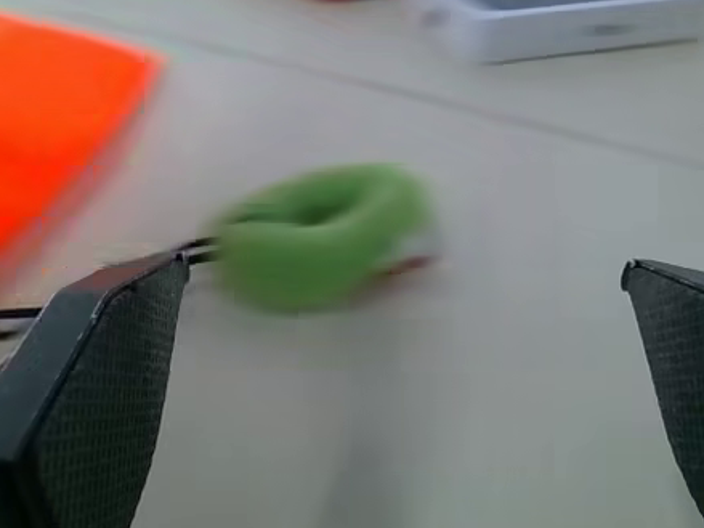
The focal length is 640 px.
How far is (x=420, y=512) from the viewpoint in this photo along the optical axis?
5.43 inches

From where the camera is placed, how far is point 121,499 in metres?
0.072

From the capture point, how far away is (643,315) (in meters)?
0.098

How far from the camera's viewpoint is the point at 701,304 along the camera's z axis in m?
0.082

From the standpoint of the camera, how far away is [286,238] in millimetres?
180

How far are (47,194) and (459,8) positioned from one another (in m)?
0.235

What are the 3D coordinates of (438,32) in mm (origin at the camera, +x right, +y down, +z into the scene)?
(50, -134, 364)

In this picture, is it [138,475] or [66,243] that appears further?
[66,243]

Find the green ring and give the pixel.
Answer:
(319,235)

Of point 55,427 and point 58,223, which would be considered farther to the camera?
point 58,223

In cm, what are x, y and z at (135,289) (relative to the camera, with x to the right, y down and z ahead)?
(-2.7, 0.3, 7.8)

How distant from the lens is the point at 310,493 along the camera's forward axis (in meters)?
0.137

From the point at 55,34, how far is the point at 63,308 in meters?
0.260

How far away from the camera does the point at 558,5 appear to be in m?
0.353

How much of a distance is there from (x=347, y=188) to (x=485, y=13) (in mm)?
182

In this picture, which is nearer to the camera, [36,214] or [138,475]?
[138,475]

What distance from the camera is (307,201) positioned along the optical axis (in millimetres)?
207
